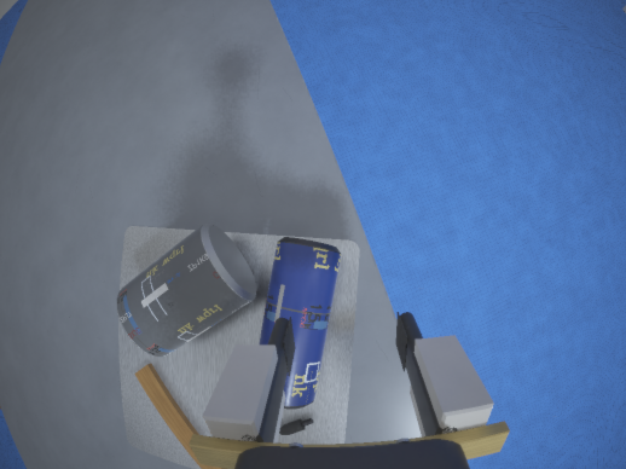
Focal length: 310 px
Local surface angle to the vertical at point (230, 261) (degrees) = 0
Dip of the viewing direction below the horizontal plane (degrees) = 80
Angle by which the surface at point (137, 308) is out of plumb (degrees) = 86
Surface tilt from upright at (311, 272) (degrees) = 71
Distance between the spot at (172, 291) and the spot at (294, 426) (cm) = 16
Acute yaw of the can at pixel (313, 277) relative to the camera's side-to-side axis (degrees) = 79
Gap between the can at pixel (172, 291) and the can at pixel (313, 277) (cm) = 1
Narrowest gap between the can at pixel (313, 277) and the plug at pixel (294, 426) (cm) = 3
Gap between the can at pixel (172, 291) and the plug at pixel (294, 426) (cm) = 12
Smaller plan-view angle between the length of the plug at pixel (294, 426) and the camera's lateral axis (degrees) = 26
